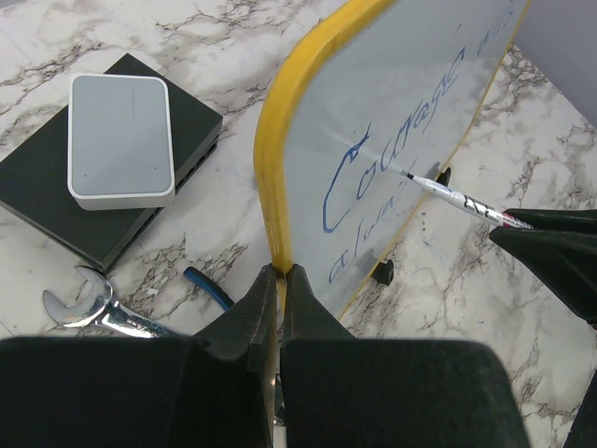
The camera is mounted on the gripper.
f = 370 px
Does moving the marker at 461,201 rightward, as the camera sees it, eat into the gap between it and the metal wrench at 100,310?
=> No
Which way do you tap the metal wrench at 100,310, right or left in this view, to close the gap between it and the marker at 461,201?
=> Right
